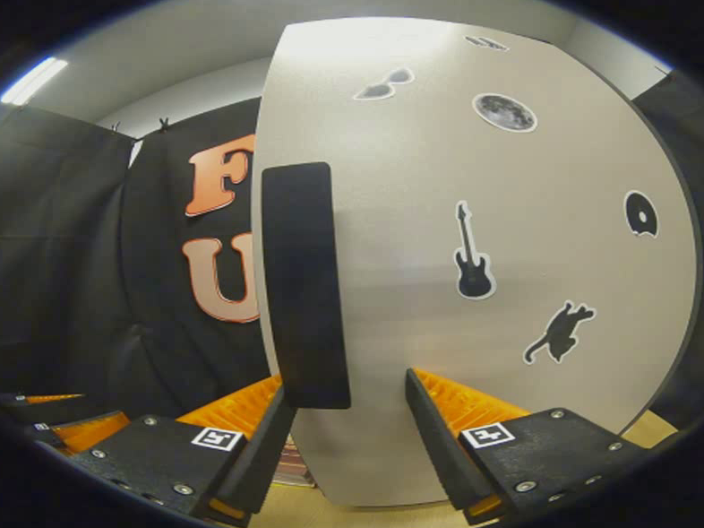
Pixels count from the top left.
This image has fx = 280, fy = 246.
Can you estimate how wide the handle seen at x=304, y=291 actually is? 0.030 meters
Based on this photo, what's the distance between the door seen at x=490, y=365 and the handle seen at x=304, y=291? 0.117 meters
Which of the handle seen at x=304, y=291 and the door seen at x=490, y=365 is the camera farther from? The door
